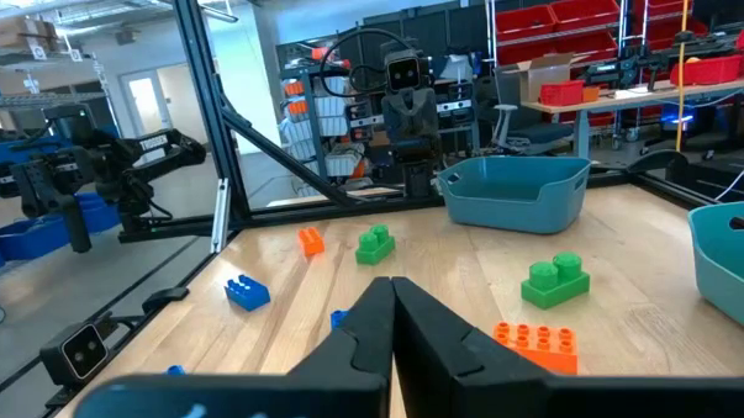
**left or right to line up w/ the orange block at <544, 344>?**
right

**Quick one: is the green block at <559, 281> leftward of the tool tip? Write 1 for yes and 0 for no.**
0

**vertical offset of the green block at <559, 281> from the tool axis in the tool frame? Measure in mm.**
down: 138 mm

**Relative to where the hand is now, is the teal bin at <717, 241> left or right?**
right

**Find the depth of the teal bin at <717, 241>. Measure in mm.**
364 mm

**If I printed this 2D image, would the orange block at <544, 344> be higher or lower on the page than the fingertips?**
lower

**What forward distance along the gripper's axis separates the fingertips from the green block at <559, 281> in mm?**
255 mm

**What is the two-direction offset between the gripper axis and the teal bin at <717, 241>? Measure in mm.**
right: 326 mm / down: 87 mm

